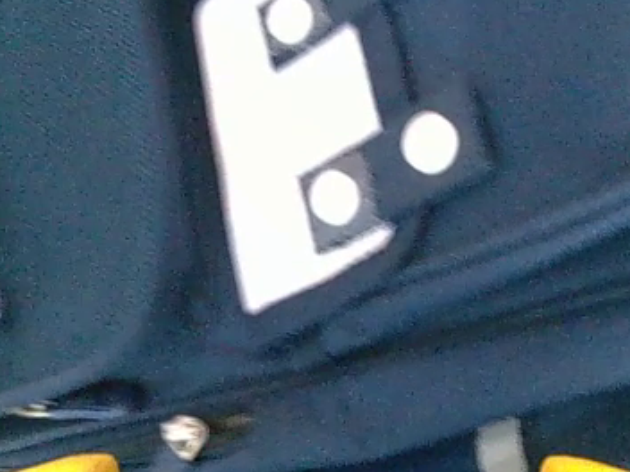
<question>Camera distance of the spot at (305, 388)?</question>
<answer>0.23 metres from the camera.</answer>
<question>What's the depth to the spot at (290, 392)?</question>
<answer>0.23 metres or so.</answer>
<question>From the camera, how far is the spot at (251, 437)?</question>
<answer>0.24 metres, roughly.</answer>
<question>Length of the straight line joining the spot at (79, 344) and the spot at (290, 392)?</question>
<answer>Close to 0.08 metres.</answer>
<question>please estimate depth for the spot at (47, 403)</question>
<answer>Maybe 0.25 metres.</answer>
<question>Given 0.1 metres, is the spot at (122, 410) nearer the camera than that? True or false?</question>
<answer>False</answer>
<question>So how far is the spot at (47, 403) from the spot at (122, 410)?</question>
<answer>I'd say 0.03 metres.</answer>
